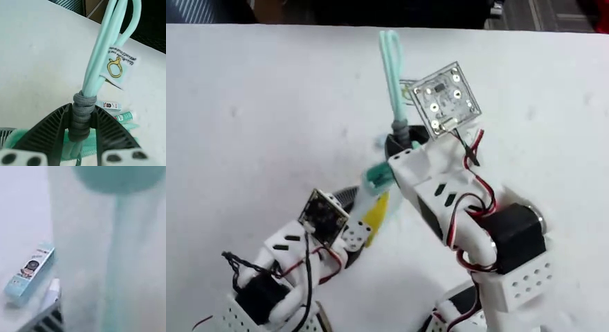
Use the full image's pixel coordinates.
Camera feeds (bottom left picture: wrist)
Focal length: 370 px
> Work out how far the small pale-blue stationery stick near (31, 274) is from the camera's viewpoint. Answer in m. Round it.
0.30
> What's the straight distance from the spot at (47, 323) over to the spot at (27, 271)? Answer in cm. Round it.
16
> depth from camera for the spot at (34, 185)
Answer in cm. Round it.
40
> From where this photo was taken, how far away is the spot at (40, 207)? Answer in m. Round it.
0.38
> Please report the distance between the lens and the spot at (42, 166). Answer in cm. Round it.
43
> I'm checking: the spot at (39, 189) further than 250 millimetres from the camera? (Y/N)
Y
